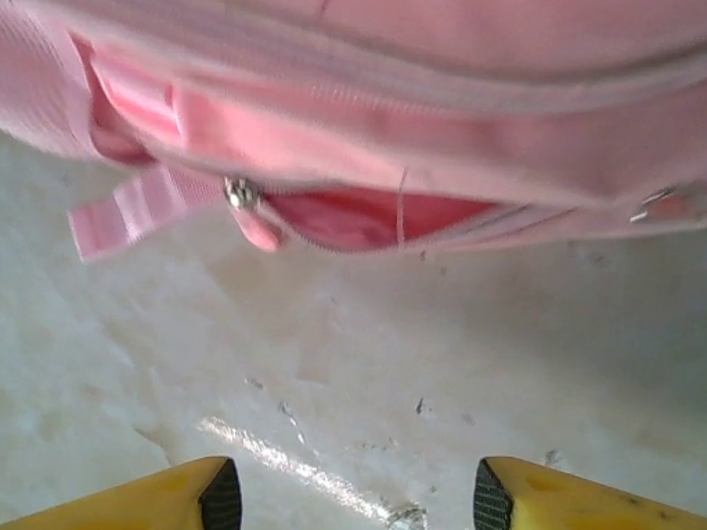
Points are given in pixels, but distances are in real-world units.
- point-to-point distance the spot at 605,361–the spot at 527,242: 47 millimeters
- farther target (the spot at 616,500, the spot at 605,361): the spot at 605,361
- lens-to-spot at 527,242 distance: 187 millimeters
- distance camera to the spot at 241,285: 224 millimeters
